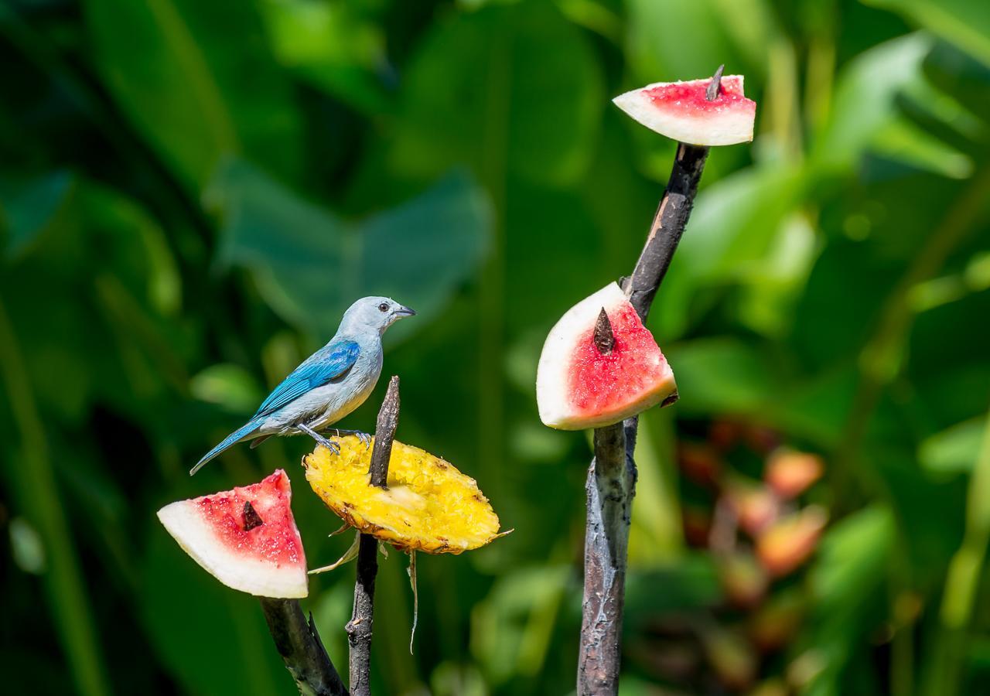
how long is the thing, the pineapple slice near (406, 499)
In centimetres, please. 11.9 cm
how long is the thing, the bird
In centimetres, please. 16.5 cm
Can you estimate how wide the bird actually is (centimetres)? 6.3 cm
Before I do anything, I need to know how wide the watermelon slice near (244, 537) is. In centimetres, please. 8.3 cm
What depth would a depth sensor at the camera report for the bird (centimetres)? 106.0 cm
